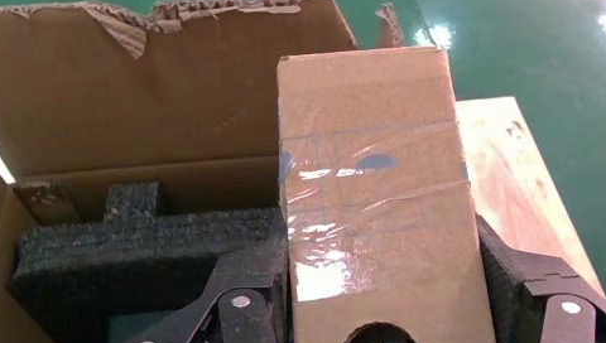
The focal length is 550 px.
> Say how far the big box @ (100,81) is from pixel (82,149). (Unit: mm)
73 millimetres
> Camera-to-pixel (82,149) range, in mm?
452 millimetres
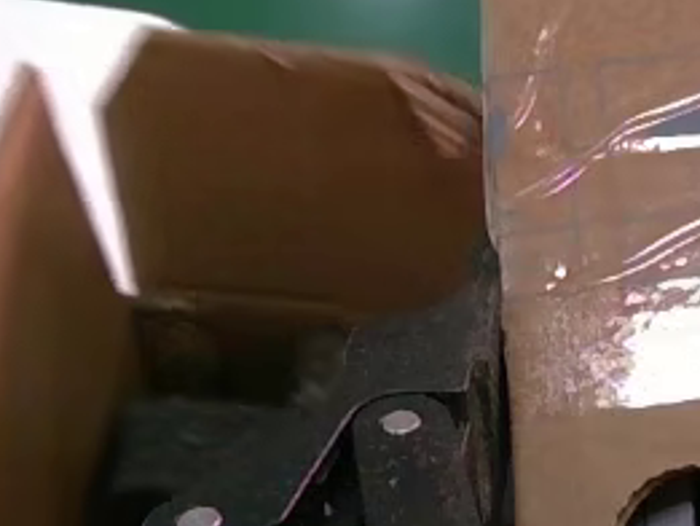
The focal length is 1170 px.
> Say how far pixel (307,173) is from pixel (272,122). (Unit: mm)
28 millimetres
> Camera-to-pixel (422,178) range, in mm?
450 millimetres
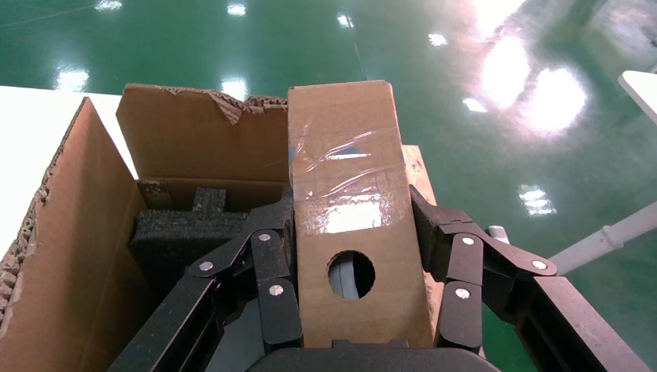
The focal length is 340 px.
> Say how far pixel (122,259) is from pixel (146,176). (Unit: mm)
111 millimetres
> Camera-to-pixel (101,190) range, in mm?
345 millimetres
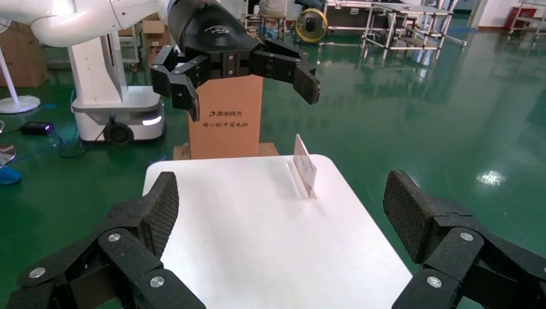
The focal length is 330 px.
> Say how far pixel (4,94) is from the tall brown carton @ (227,127). (Unit: mm)
2656 millimetres
> Camera-to-tall brown carton @ (227,127) range, in mm?
1710 millimetres
